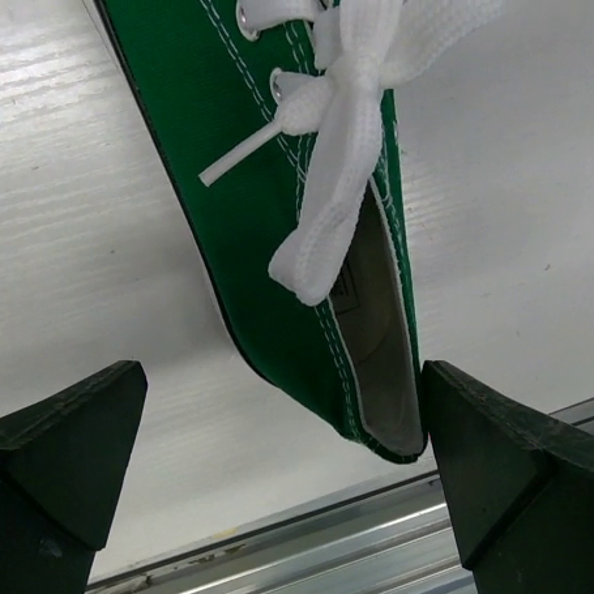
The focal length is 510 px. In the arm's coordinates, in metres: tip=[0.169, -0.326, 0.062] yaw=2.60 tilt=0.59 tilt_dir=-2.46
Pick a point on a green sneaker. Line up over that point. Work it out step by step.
Green sneaker: at (311, 278)
Where the gripper would land: (270, 346)
Gap right in the picture ≈ -0.003 m
Gap up in the picture ≈ 0.039 m
Picture right, in the arm's axes = (cos(yaw), sin(yaw)) = (cos(2.60), sin(2.60)) = (-0.857, 0.516)
Picture up, in the arm's axes = (-sin(yaw), cos(yaw)) = (-0.516, -0.857)
Move = gap right × picture right + gap up × picture up = -0.003 × (-0.857, 0.516) + 0.039 × (-0.516, -0.857) = (-0.018, -0.035) m
New position = tip + move = (0.169, -0.326) + (-0.018, -0.035) = (0.151, -0.361) m
Distance to move = √((-0.018)² + (-0.035)²) = 0.039 m
Lined up before the move (within 0.02 m)? 0.039 ≥ 0.02, so no
